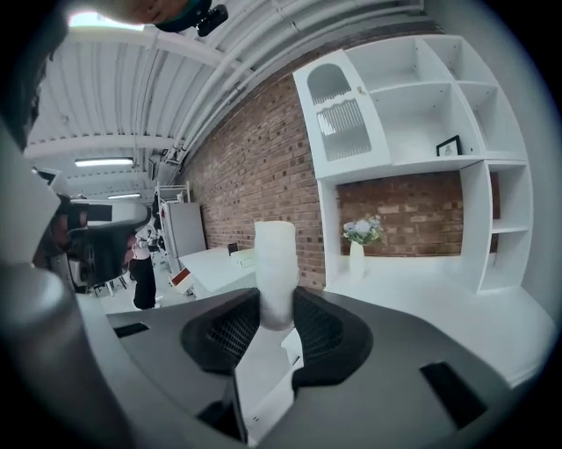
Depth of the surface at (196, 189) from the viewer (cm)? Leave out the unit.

212.8

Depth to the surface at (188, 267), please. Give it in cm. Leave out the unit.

106.3

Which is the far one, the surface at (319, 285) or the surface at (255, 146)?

surface at (255, 146)

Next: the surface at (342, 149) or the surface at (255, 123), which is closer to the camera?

surface at (342, 149)

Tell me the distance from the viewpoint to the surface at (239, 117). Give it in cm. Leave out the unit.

123.4

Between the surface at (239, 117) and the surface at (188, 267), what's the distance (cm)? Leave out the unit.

164.7

